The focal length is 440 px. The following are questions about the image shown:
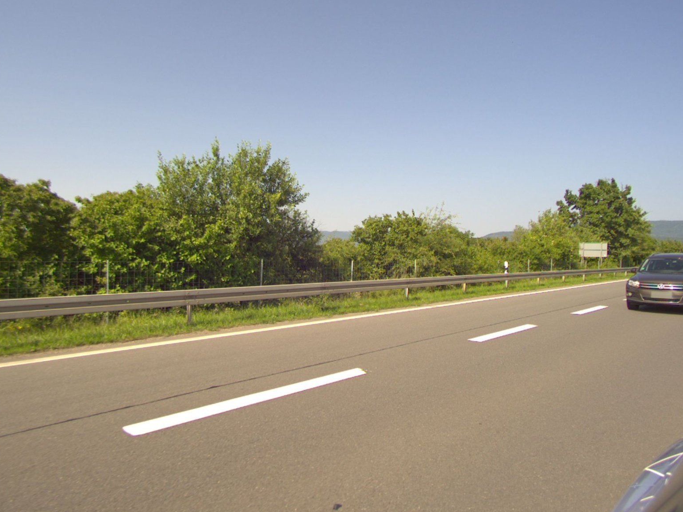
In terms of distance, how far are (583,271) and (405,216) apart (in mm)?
13627

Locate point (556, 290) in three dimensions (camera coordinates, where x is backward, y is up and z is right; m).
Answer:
(-21.38, -1.53, 9.97)

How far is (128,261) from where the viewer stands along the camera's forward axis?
999cm

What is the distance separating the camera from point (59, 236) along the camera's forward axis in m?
10.1

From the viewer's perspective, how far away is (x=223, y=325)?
30.4 feet

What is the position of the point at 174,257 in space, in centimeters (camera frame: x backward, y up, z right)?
(-1109, -3, -434)

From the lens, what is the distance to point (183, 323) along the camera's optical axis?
892cm

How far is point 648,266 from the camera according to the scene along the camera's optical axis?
14291 millimetres

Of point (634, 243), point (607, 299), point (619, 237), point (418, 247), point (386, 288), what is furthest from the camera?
point (619, 237)

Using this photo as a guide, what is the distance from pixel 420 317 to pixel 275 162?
587cm

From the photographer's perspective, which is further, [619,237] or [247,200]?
[619,237]

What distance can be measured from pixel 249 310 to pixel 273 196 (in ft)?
10.4

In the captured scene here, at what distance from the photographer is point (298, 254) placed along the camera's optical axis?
1569 cm

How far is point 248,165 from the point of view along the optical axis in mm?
12914

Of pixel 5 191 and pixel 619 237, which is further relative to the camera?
pixel 619 237

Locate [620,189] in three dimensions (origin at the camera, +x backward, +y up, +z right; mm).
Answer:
(-44842, 6189, 26891)

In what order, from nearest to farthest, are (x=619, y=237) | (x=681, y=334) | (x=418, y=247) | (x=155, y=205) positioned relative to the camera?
(x=681, y=334) < (x=155, y=205) < (x=418, y=247) < (x=619, y=237)

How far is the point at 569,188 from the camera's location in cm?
4716

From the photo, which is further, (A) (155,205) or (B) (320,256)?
(B) (320,256)

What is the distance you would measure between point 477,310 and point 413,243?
23.7 ft

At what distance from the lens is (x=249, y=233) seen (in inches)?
487

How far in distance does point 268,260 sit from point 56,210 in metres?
5.67

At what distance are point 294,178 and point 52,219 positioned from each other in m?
7.11
